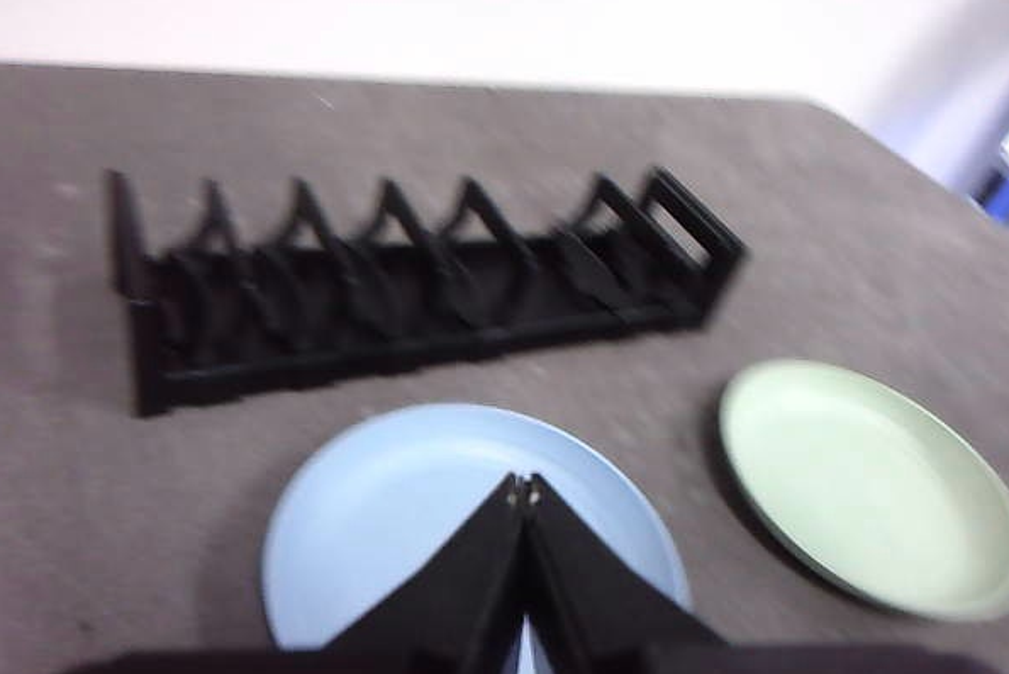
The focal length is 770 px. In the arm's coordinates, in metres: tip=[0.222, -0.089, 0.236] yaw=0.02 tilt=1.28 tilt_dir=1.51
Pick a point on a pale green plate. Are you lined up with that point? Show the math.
Pale green plate: at (862, 483)
Where the gripper would land if lowered vertically: below the image
Offset right in the image ≈ 0.287 m
Offset up in the image ≈ 0.257 m
Image right, in the arm's axes = (cos(yaw), sin(yaw)) = (cos(0.02), sin(0.02)) = (1.000, 0.020)
Image up, in the arm's axes = (-sin(yaw), cos(yaw)) = (-0.020, 1.000)
Move = offset right × image right + offset up × image up = 0.287 × (1.000, 0.020) + 0.257 × (-0.020, 1.000) = (0.282, 0.263) m
Target = tip + move = (0.222, -0.089) + (0.282, 0.263) = (0.504, 0.174) m
Distance to move = √(0.282² + 0.263²) = 0.386 m
Lined up (within 0.02 m)? 0.386 ≥ 0.02, so no
